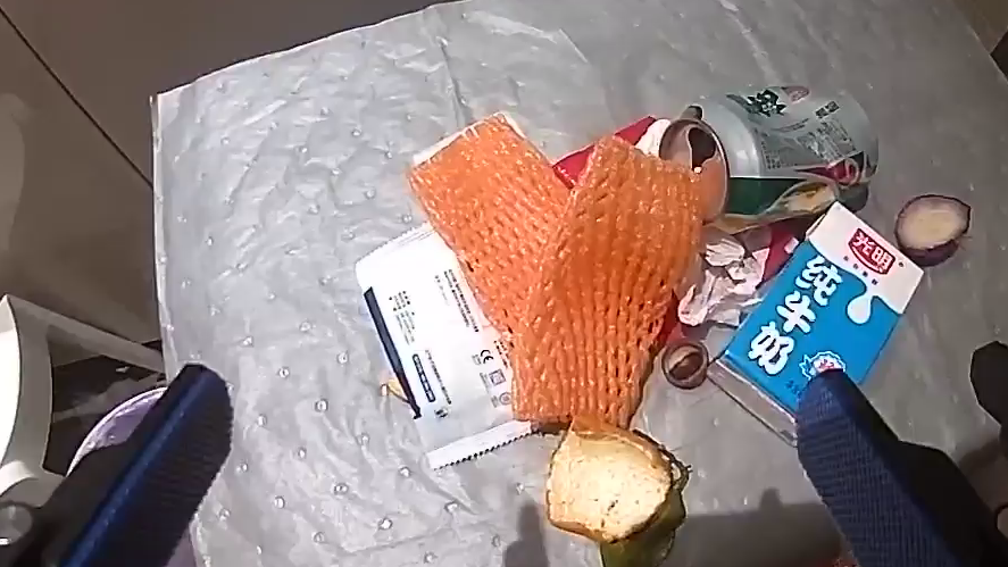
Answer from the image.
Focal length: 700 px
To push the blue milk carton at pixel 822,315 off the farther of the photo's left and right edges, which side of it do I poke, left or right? right
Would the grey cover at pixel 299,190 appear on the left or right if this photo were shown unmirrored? left
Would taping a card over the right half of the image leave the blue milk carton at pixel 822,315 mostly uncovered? no
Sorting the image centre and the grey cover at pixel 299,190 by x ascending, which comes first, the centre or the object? the object
